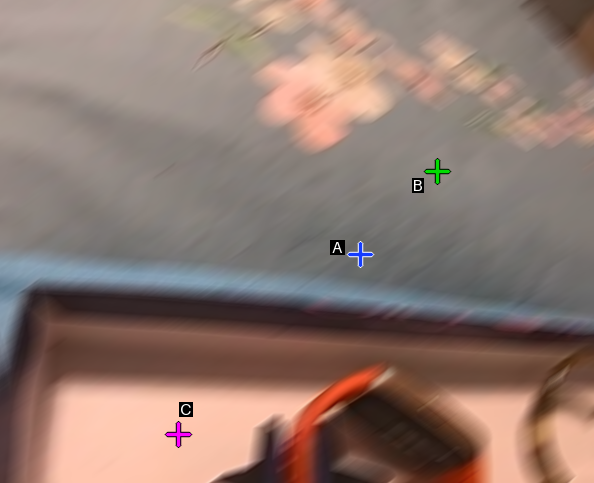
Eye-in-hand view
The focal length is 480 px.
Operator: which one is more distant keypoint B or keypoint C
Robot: keypoint B
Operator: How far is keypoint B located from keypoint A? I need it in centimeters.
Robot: about 10.2 centimeters
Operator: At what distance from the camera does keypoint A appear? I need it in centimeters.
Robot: about 32.3 centimeters
